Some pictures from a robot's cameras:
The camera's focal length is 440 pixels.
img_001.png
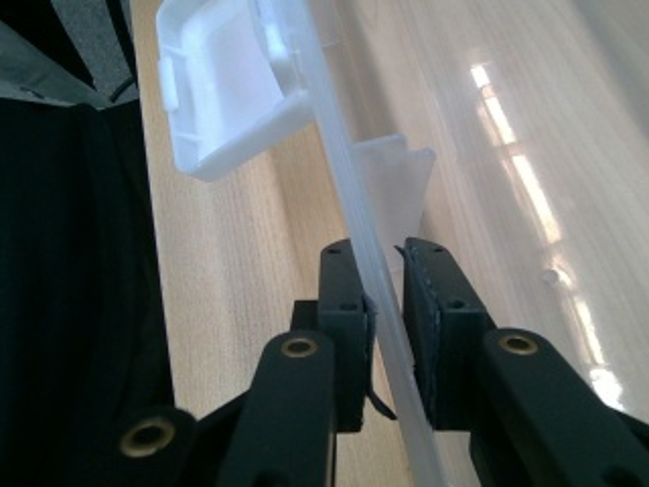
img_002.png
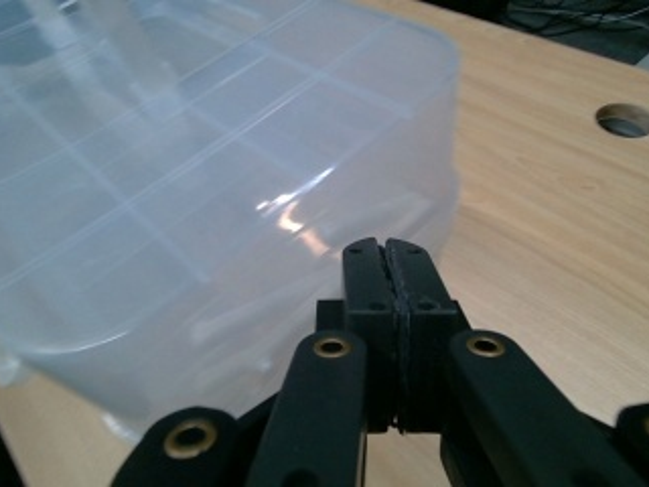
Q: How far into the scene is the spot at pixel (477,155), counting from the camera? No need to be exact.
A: Around 38 cm.
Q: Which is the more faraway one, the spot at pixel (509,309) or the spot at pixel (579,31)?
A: I'd go with the spot at pixel (579,31).
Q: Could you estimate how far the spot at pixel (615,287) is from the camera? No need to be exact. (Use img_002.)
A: Maybe 29 cm.
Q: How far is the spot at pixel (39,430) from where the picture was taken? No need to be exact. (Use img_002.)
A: The spot at pixel (39,430) sits about 29 cm away.
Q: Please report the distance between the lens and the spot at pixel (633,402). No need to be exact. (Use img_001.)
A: Its depth is about 16 cm.
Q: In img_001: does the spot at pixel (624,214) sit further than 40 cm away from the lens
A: No.
